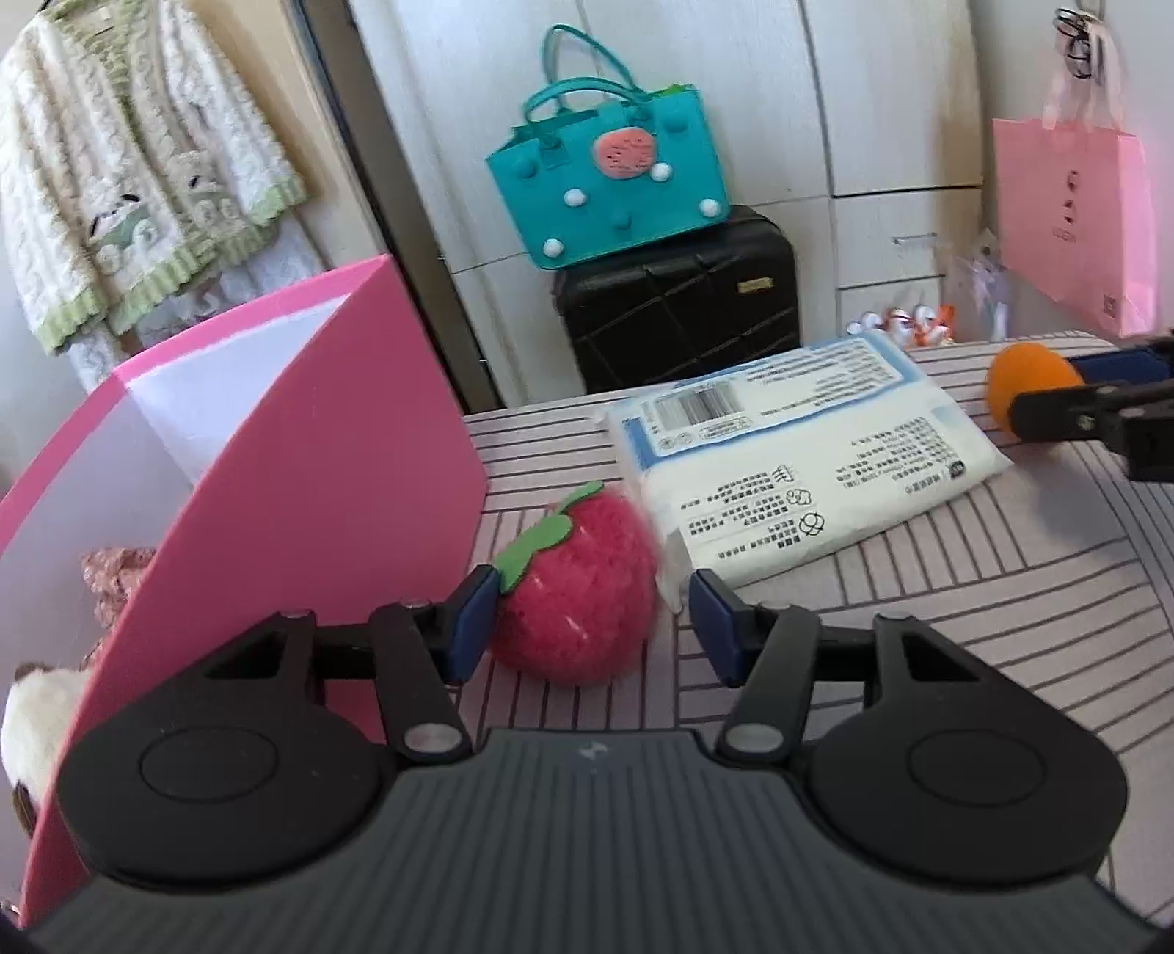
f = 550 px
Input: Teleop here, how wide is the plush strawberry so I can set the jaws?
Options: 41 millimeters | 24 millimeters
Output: 41 millimeters
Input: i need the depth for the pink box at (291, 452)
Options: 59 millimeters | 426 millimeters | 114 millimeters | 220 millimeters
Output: 114 millimeters
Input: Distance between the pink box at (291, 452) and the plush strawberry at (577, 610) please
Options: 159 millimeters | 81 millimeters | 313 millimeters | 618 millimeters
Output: 81 millimeters
